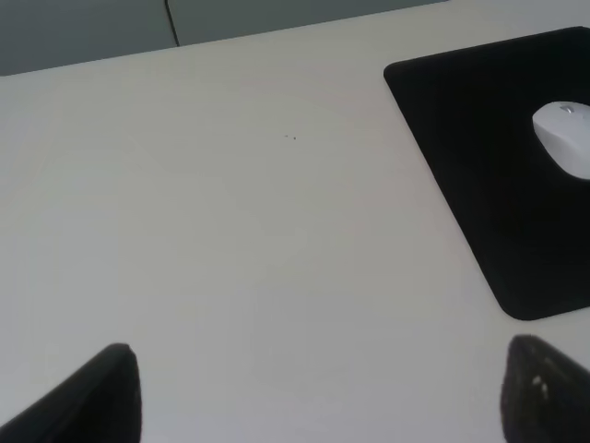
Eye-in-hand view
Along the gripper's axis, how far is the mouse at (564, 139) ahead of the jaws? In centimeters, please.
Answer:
37.1 cm
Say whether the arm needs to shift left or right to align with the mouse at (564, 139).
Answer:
Right
